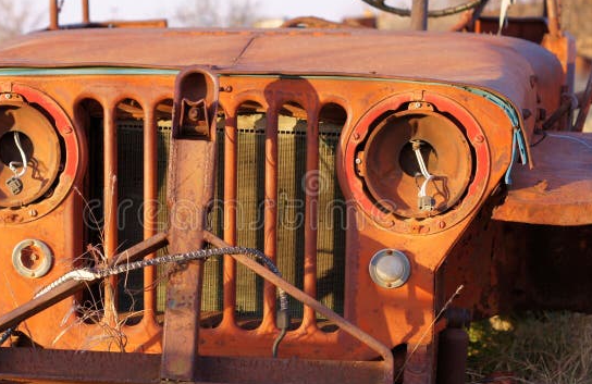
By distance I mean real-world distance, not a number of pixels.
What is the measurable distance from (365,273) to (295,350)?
0.30 metres

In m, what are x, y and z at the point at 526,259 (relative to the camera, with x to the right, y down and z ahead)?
(0.90, 0.27, 4.17)

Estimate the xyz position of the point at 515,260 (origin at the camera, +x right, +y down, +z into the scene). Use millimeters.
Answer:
(837, 262, 4049)

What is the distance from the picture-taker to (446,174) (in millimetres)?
2998

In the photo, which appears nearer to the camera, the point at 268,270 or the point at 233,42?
the point at 268,270

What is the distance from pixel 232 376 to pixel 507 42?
193 cm

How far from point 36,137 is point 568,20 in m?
18.1

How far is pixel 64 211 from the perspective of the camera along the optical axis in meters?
3.07

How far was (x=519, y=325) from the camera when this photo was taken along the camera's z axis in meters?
5.04

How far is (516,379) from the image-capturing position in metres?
3.80

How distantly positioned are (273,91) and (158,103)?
1.11 ft

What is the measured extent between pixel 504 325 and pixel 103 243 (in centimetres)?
287

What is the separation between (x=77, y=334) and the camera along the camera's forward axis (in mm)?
3074

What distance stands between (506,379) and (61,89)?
184cm

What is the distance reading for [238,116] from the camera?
127 inches

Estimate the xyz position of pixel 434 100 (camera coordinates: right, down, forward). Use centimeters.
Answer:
(38, -25, 292)

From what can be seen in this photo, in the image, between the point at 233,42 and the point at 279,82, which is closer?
the point at 279,82

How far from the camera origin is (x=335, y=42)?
11.7 ft

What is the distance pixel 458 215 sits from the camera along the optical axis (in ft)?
9.65

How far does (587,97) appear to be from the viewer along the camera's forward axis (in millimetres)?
4424
